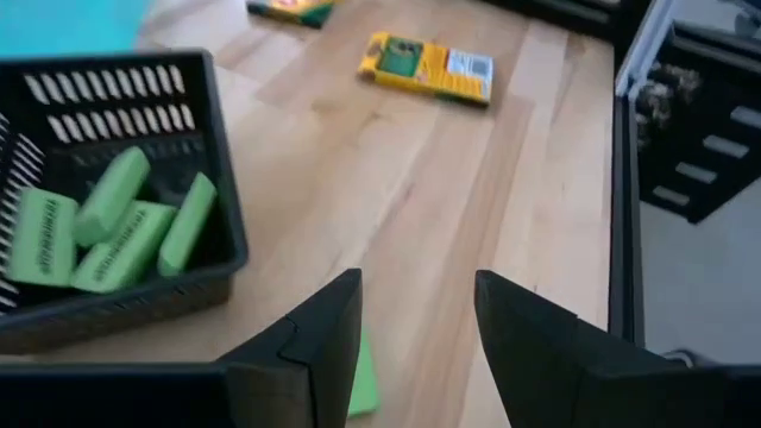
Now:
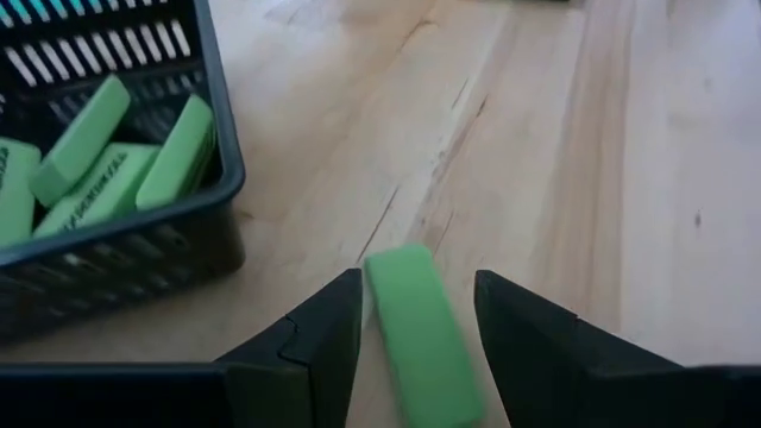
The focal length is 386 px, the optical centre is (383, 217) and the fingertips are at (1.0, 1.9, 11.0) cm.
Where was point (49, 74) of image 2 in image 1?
[81, 135]
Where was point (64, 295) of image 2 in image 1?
[95, 322]
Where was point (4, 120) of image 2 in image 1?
[44, 171]
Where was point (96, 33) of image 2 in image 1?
[121, 109]
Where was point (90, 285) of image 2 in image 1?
[116, 316]
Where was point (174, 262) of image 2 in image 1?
[176, 305]
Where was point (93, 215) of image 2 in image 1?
[124, 258]
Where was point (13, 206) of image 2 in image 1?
[62, 246]
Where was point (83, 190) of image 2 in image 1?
[114, 238]
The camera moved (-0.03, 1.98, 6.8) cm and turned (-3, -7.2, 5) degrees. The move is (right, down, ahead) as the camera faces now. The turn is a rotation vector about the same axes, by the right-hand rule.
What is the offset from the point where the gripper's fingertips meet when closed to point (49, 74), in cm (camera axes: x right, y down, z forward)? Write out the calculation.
Match in image 1: (81, 135)
Lens distortion: small
Without the rotation = (81, 135) rotated by (3, 7.2, -5) degrees = (144, 144)
Parallax in x = 144 − 49 = 95 px
Pixels from centre = 144 − 383 = -239 px
Depth = (focal length × move right − pixels from centre × move ahead) ÷ parallax = (386 × (-0.03) − (-239) × 6.8) ÷ 95 = (-11.58 − (-1625.2)) ÷ 95 = 1613.62 ÷ 95 = 17.0 cm
Right of the camera ≈ -14.9 cm
Down from the camera ≈ -6.4 cm
From the fingertips = (right, down, depth) − fingertips = (-14.9, -6.4, 17.0) − (1.0, 1.9, 11.0) = (-15.9, -8.3, 6.0) cm
Between the fingers? no
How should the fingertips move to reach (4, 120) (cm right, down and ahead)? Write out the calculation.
Match in image 1: (44, 171)
Lens distortion: small
Without the rotation = (44, 171) rotated by (3, 7.2, -5) degrees = (117, 181)
Parallax in x = 117 − 4 = 113 px
Pixels from centre = 117 − 383 = -266 px
Depth = (focal length × move right − pixels from centre × move ahead) ÷ parallax = (386 × (-0.03) − (-266) × 6.8) ÷ 113 = (-11.58 − (-1808.8)) ÷ 113 = 1797.22 ÷ 113 = 15.9 cm
Right of the camera ≈ -15.8 cm
Down from the camera ≈ -4.0 cm
From the fingertips = (right, down, depth) − fingertips = (-15.8, -4.0, 15.9) − (1.0, 1.9, 11.0) = (-16.8, -5.9, 4.9) cm
Between the fingers? no
